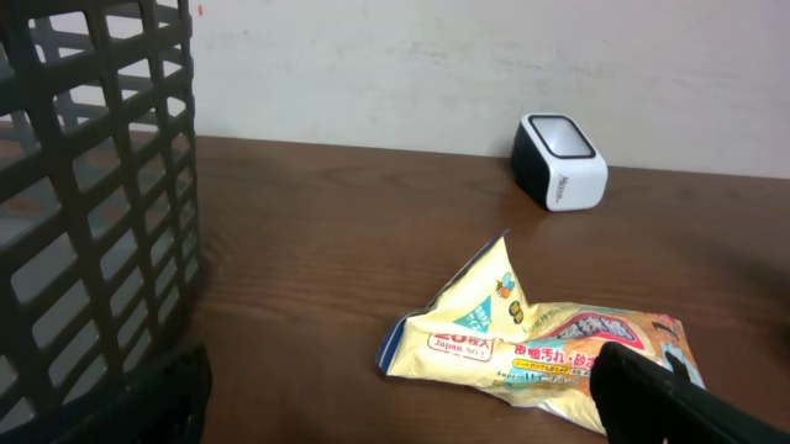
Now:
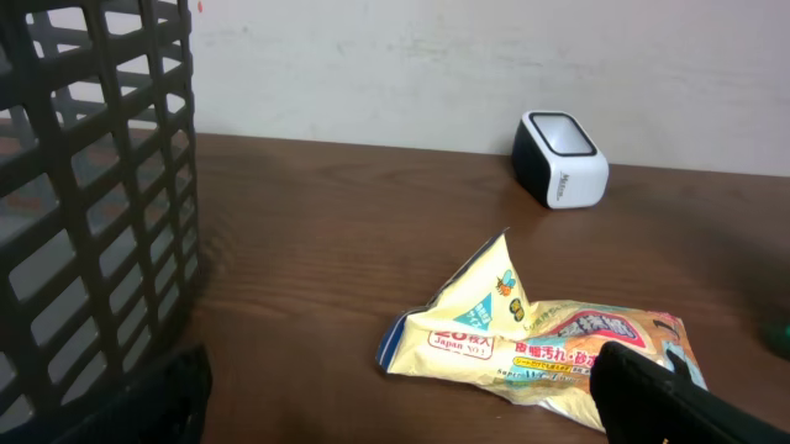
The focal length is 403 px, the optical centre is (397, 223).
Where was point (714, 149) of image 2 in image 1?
[712, 152]
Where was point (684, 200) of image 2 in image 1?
[683, 202]
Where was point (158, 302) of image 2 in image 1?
[158, 305]
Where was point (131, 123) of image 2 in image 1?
[132, 127]
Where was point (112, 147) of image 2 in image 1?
[114, 150]
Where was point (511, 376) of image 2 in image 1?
[511, 378]
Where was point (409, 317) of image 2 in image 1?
[408, 320]
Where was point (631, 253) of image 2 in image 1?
[630, 255]
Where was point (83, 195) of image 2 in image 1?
[84, 198]
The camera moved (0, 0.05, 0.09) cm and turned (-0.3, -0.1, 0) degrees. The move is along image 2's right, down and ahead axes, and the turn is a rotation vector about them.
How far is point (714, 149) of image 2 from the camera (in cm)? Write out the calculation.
In image 1: (712, 152)
Lens distortion: small
Corrected for the turn = (712, 152) rotated by (0.3, 0.1, 0) degrees = (713, 150)
Disparity in x = 713 − 714 = -1 px, too small to triangulate
Depth ≈ 65.0 cm
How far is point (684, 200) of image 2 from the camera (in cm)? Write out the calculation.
In image 1: (683, 202)
Lens distortion: small
Corrected for the turn = (683, 202) rotated by (0.3, 0.1, 0) degrees = (684, 200)
Disparity in x = 684 − 684 = 0 px, too small to triangulate
Depth ≈ 57.1 cm
